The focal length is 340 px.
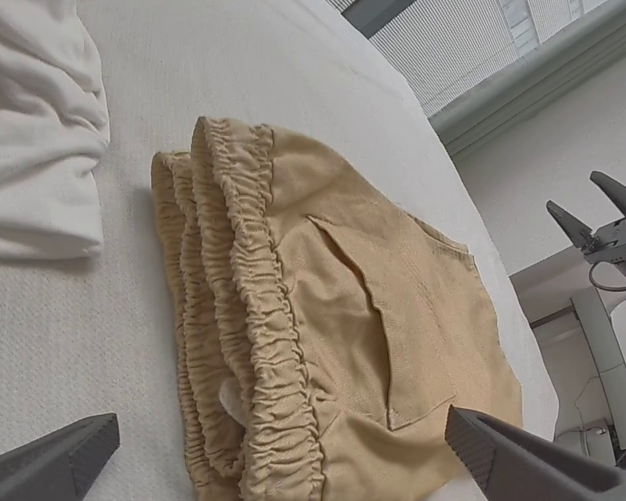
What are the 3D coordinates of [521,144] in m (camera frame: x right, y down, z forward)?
(1.179, -0.581, 1.741)

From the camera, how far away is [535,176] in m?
1.69

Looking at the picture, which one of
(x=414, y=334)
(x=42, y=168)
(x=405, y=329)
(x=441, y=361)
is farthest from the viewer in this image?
(x=441, y=361)

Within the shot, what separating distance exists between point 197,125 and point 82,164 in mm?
48

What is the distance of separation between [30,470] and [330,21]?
90.8 centimetres

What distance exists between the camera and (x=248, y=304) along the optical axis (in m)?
0.10

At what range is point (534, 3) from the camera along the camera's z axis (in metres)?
1.23

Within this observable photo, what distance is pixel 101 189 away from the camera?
12.5 cm

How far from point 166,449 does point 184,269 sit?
0.214ft

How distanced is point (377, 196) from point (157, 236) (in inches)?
7.43

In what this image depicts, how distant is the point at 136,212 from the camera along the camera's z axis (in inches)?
5.28

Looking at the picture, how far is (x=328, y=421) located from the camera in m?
0.11

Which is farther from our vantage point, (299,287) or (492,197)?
(492,197)

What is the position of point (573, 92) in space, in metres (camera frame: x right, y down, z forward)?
(1.470, -0.860, 1.570)

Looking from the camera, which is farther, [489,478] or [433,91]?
[433,91]

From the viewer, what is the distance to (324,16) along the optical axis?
2.255ft

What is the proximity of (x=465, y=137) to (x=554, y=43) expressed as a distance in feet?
2.18

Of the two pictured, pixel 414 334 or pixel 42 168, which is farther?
pixel 414 334

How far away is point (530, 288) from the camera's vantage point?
2.17m

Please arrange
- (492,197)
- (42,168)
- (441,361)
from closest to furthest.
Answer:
(42,168) < (441,361) < (492,197)

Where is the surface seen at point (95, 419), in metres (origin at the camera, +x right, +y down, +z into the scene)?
(-0.060, 0.048, 0.078)

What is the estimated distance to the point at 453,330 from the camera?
0.31m

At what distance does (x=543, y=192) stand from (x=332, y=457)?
6.658ft
